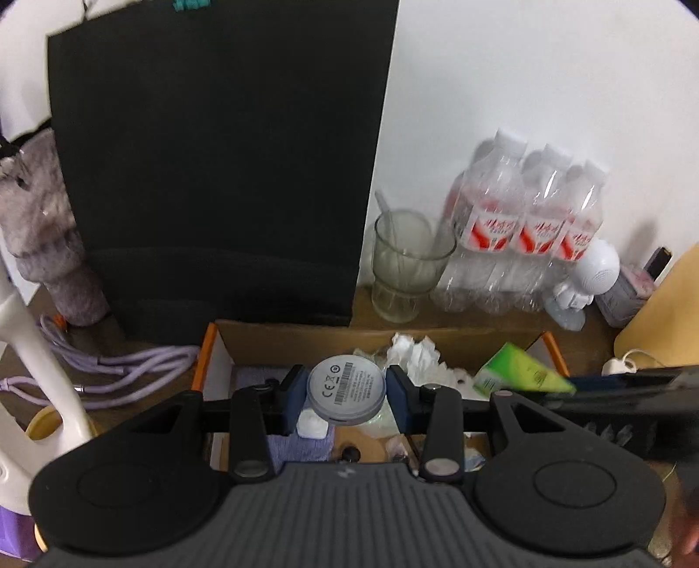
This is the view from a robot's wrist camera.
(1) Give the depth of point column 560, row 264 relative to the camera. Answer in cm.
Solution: 34.9
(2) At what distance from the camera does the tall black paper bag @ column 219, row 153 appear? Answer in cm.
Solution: 18.6
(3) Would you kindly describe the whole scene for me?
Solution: A black gripper holds a small round object with printed markings above an open box of assorted items. Behind the box are a tall black bag-like item, a clear glass, some clear bottles with red and white labels and a small white figurine, all near a pale wall. A coiled light purple cable lies to the left.
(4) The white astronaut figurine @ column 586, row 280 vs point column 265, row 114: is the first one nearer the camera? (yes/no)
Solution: no
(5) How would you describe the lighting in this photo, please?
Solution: Fairly dim indoors, with a brighter wall behind.
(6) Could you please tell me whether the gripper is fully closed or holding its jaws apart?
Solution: The gripper's jaws are held apart, with a small round, silvery-white object between their tips.
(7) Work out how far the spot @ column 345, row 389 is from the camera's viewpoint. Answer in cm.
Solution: 13.8
